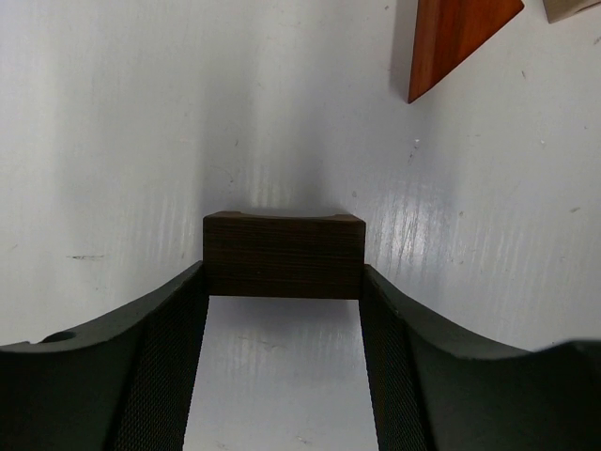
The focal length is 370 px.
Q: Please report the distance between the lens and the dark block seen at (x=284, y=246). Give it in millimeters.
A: approximately 135 millimeters
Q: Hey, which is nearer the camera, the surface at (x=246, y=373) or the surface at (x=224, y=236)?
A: the surface at (x=224, y=236)
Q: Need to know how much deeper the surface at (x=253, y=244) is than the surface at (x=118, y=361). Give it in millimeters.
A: approximately 61 millimeters
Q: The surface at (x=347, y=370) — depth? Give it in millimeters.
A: approximately 171 millimeters
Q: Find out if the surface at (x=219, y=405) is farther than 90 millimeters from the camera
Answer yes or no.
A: yes
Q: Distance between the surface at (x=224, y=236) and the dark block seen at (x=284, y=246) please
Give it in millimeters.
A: approximately 22 millimeters
